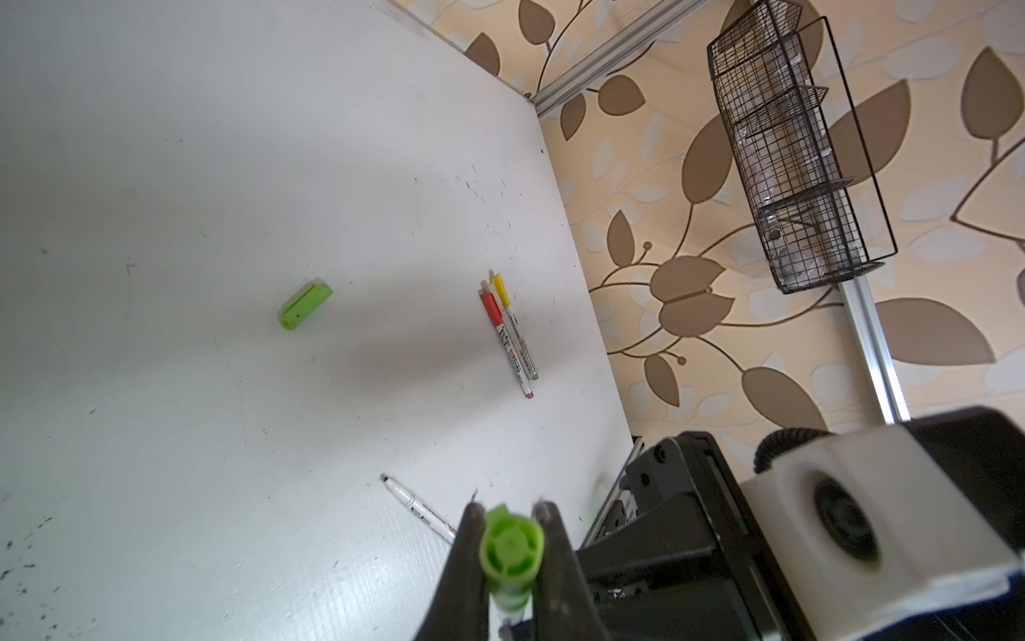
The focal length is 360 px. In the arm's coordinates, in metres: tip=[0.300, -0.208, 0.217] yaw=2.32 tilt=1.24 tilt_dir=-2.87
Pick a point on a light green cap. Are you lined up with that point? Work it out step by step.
Light green cap: pixel (511, 547)
Spot straight below the gripper: (227, 533)
Offset right in the image ~ -0.023 m, after correcting for the viewing angle (in raw pixels, the point is right of the landing spot)
Offset up in the image ~ -0.004 m
Image right, in the arm's axes = (cos(yaw), sin(yaw)) = (cos(2.32), sin(2.32)) = (-0.681, 0.732)
Image up, in the arm's axes = (-sin(yaw), cos(yaw)) = (-0.732, -0.681)
Move = offset right * image right + offset up * image up = -0.023 * (-0.681, 0.732) + (-0.004) * (-0.732, -0.681) = (0.019, -0.014) m
Goal = tip + move = (0.300, -0.208) + (0.019, -0.014) = (0.319, -0.222) m
Distance to move = sqrt(0.019**2 + (-0.014)**2) = 0.024 m
Lined up (within 0.02 m)? 0.024 >= 0.02, so no
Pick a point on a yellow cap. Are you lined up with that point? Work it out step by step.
Yellow cap: pixel (502, 289)
Spot straight below the gripper: (227, 533)
Offset right in the image ~ 0.209 m
Offset up in the image ~ 0.258 m
Image right, in the arm's axes = (cos(yaw), sin(yaw)) = (cos(2.32), sin(2.32)) = (-0.681, 0.732)
Image up, in the arm's axes = (-sin(yaw), cos(yaw)) = (-0.732, -0.681)
Move = offset right * image right + offset up * image up = 0.209 * (-0.681, 0.732) + 0.258 * (-0.732, -0.681) = (-0.331, -0.023) m
Goal = tip + move = (0.300, -0.208) + (-0.331, -0.023) = (-0.031, -0.231) m
Distance to move = sqrt((-0.331)**2 + (-0.023)**2) = 0.332 m
Lined up (within 0.02 m)? 0.332 >= 0.02, so no
